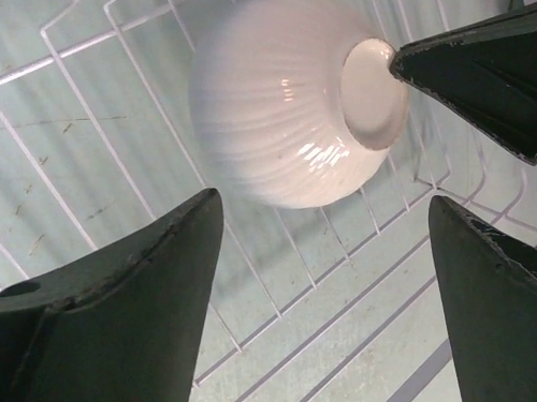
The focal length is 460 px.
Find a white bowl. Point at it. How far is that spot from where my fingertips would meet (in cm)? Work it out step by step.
Where the fingertips would meet: pixel (323, 204), depth ≈ 14.9 cm
White bowl: pixel (298, 99), depth ≈ 18.8 cm
Ahead = object depth − fingertip depth = 18.8 − 14.9 = 3.9 cm
Right of the fingertips ≈ -1.1 cm
Down from the fingertips ≈ -3.8 cm
Total distance = √(ahead² + right² + down²) = √(3.9² + (-1.1)² + (-3.8)²) = 5.6 cm
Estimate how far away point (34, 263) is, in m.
0.231
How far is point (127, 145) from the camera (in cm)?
24.8
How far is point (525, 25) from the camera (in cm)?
18.5
